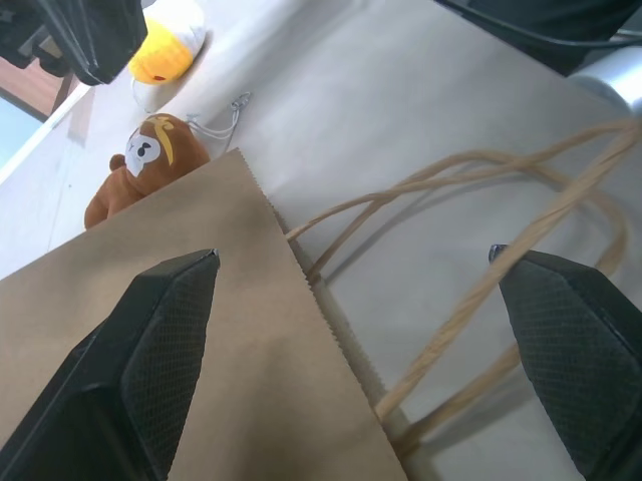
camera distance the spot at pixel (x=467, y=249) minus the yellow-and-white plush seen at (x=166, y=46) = -9 in
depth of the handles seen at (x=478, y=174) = 5 in
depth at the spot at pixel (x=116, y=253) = 7 in
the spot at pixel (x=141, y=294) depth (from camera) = 3 in
